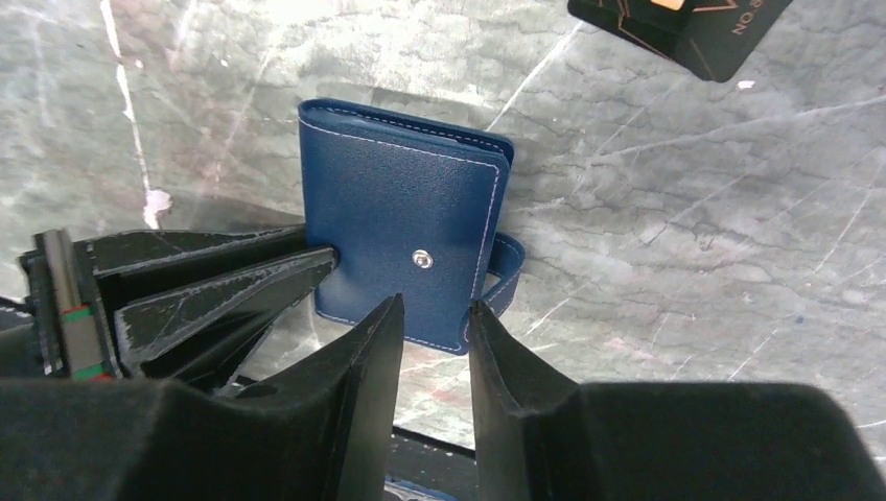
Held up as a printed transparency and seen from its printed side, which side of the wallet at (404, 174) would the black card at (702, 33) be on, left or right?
right

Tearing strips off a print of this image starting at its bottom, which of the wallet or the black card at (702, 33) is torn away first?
the wallet

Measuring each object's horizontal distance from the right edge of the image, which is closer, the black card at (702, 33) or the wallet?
the black card

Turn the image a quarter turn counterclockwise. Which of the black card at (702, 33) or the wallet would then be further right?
the wallet

